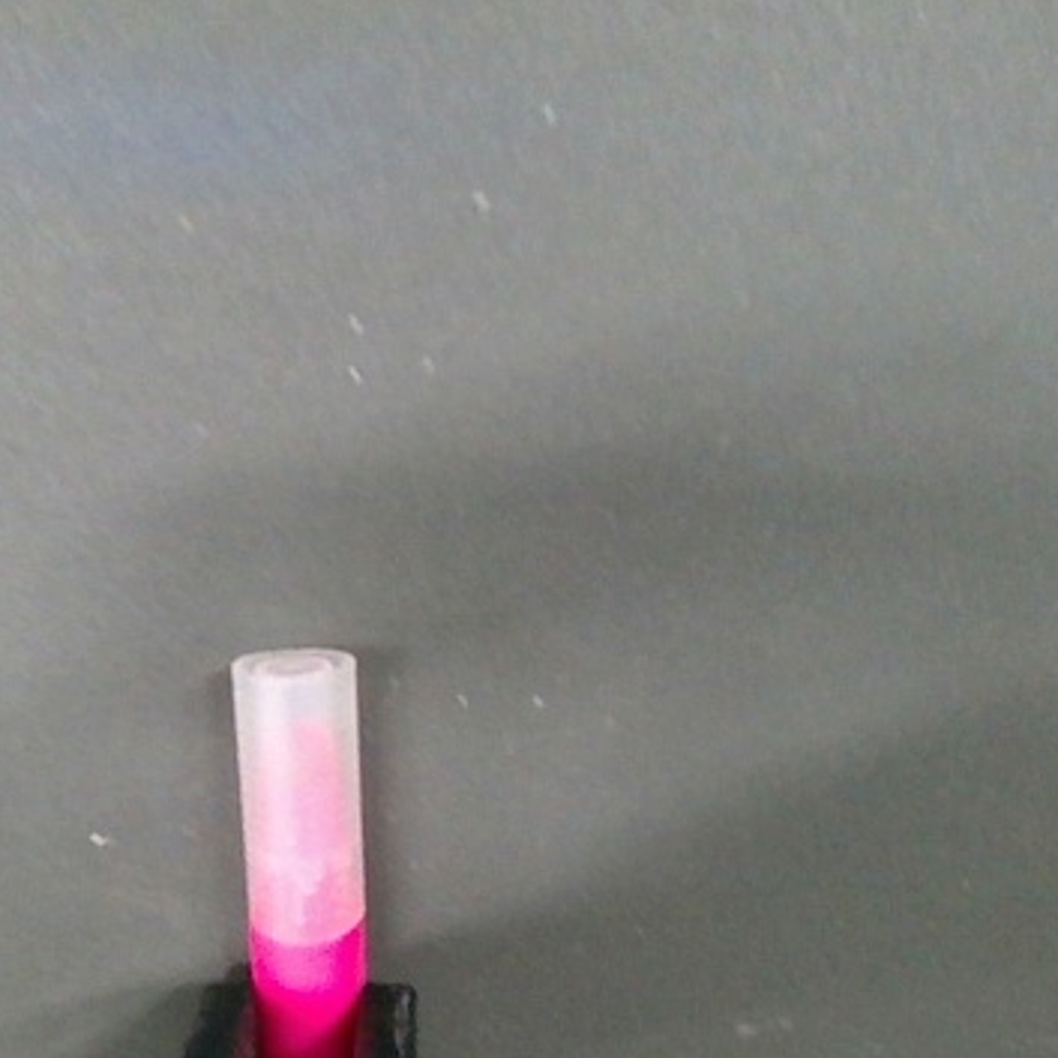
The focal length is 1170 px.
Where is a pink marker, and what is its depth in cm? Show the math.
Position in the image: (298, 741)
Edge pixels: (257, 1013), (353, 1009)
Size in the image = √((353 - 257)² + (1013 - 1009)²) = 96 px
Actual size ≈ 1.3 cm
Distance from the camera = focal length × actual size / size in the image = 1170 × 1.3 / 96 = 15.8 cm
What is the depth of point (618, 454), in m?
0.153
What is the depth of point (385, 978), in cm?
16.8
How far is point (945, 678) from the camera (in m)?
0.164
